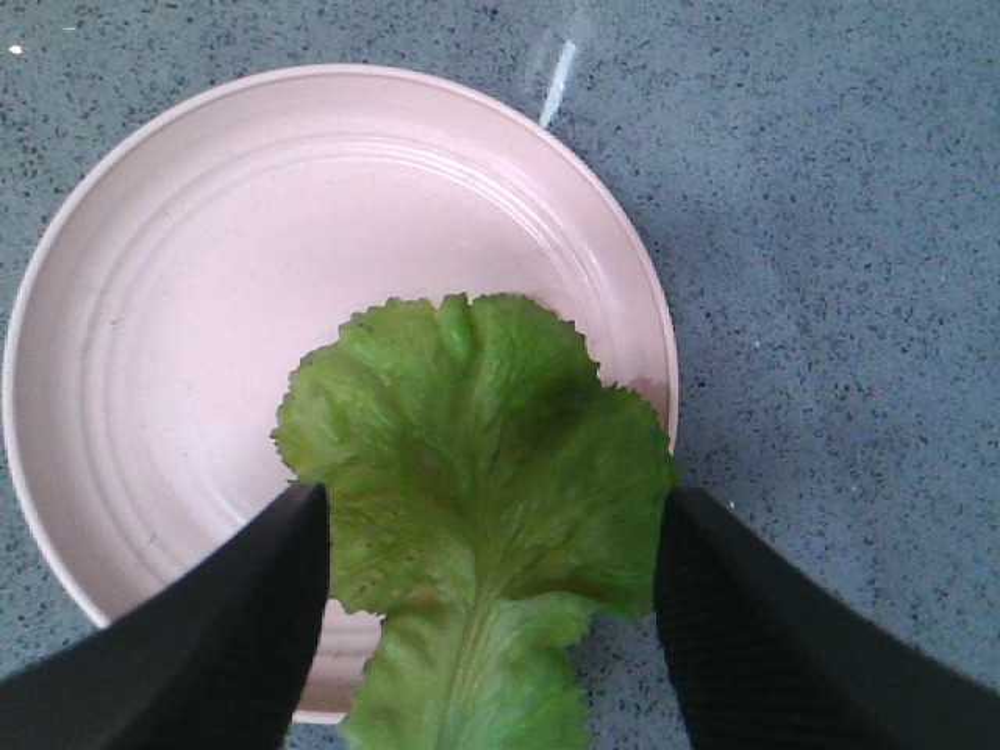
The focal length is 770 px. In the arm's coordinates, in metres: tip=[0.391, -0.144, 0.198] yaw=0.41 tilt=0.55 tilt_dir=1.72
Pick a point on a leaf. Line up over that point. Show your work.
Leaf: at (497, 483)
Spot straight below the gripper: (439, 512)
Error right in the picture ≈ 0.017 m
Error up in the picture ≈ 0.008 m
Picture right, in the arm's axes = (cos(yaw), sin(yaw)) = (cos(0.41), sin(0.41)) = (0.917, 0.399)
Picture up, in the arm's axes = (-sin(yaw), cos(yaw)) = (-0.399, 0.917)
Move = error right × picture right + error up × picture up = 0.017 × (0.917, 0.399) + 0.008 × (-0.399, 0.917) = (0.012, 0.014) m
Target = tip + move = (0.391, -0.144) + (0.012, 0.014) = (0.403, -0.130) m
Length of the move = √(0.012² + 0.014²) = 0.018 m
Lined up before moving (within 0.02 m)? 0.018 < 0.02, so yes
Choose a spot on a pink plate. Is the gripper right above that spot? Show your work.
Pink plate: at (300, 196)
Spot straight below the gripper: (439, 512)
Error right in the picture ≈ -0.045 m
Error up in the picture ≈ 0.100 m
Picture right, in the arm's axes = (cos(yaw), sin(yaw)) = (cos(0.41), sin(0.41)) = (0.917, 0.399)
Picture up, in the arm's axes = (-sin(yaw), cos(yaw)) = (-0.399, 0.917)
Move = error right × picture right + error up × picture up = -0.045 × (0.917, 0.399) + 0.100 × (-0.399, 0.917) = (-0.081, 0.074) m
Target = tip + move = (0.391, -0.144) + (-0.081, 0.074) = (0.310, -0.070) m
Length of the move = √((-0.081)² + 0.074²) = 0.110 m
Lined up (within 0.02 m)? 0.110 ≥ 0.02, so no
